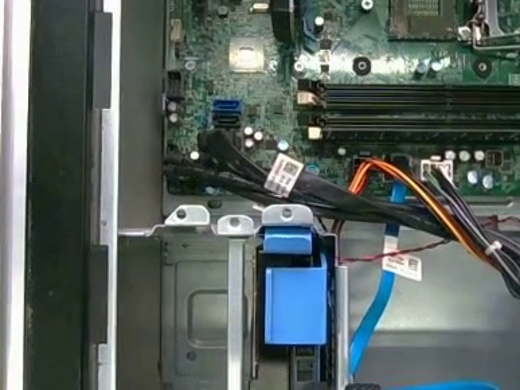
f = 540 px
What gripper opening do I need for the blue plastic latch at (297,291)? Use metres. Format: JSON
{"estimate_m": 0.021}

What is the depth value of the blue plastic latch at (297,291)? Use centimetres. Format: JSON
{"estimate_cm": 18.3}

